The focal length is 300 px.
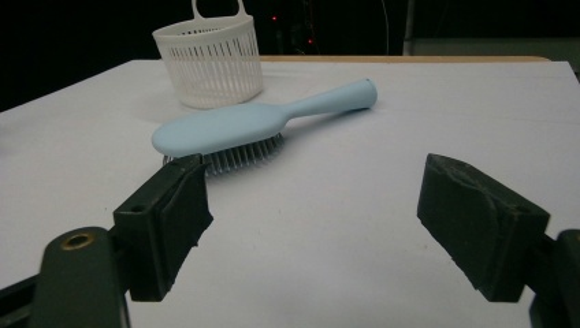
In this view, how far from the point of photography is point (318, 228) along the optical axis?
7.70 inches

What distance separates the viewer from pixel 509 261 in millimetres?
68

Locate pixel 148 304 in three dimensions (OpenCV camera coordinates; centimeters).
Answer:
(-7.9, 7.9, 16.6)

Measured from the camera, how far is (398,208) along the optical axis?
0.657ft

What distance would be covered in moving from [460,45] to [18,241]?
174.5 cm

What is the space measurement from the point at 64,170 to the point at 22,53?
72.0cm

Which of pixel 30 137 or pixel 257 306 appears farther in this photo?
pixel 30 137

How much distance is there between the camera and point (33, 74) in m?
0.775

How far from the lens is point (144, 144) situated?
330 millimetres

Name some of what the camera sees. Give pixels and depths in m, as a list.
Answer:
- light blue hairbrush (253, 126): 0.246 m
- white slatted basket (212, 62): 0.340 m

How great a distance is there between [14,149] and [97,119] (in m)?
0.098

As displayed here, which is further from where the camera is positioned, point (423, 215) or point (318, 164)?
point (318, 164)

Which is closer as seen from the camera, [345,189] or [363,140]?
[345,189]

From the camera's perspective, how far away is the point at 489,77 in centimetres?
33.9

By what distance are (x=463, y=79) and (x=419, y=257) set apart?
26.7cm

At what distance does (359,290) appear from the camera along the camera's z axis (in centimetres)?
15.7

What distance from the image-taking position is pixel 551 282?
0.201ft

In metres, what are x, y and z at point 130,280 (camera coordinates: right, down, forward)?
(-0.037, 0.027, 0.069)
